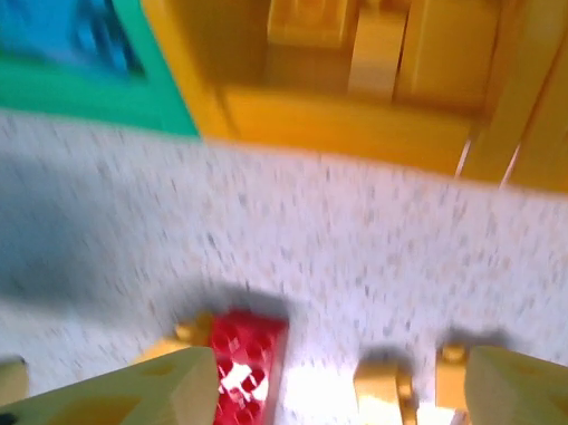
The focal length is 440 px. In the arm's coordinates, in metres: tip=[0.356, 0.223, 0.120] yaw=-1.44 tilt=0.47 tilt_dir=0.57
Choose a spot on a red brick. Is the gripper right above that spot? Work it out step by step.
Red brick: pixel (244, 386)
Where the gripper would land: (390, 273)
Gap right in the picture ≈ -0.064 m
Gap up in the picture ≈ -0.050 m
Picture right, in the arm's axes = (cos(yaw), sin(yaw)) = (cos(-1.44), sin(-1.44)) = (0.130, -0.991)
Picture up, in the arm's axes = (-sin(yaw), cos(yaw)) = (0.991, 0.130)
Move = gap right · picture right + gap up · picture up = -0.064 · (0.130, -0.991) + (-0.050) · (0.991, 0.130) = (-0.058, 0.057) m
Goal = tip + move = (0.356, 0.223) + (-0.058, 0.057) = (0.298, 0.280) m
Distance to move = √((-0.058)² + 0.057²) = 0.081 m
Lined up (within 0.02 m)? 0.081 ≥ 0.02, so no
